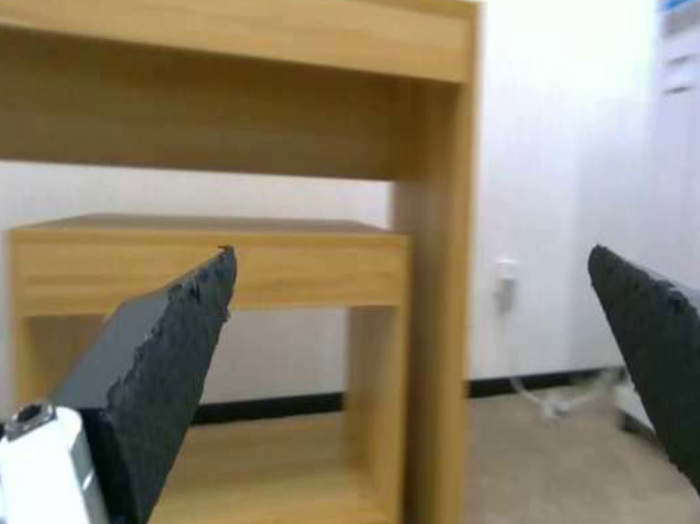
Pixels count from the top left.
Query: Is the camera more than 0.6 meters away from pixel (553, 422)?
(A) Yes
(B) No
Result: A
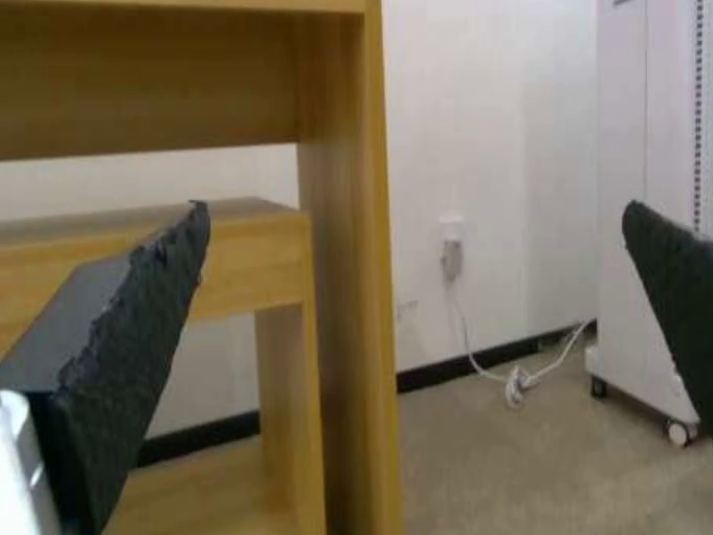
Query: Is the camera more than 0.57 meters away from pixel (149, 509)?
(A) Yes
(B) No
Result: A
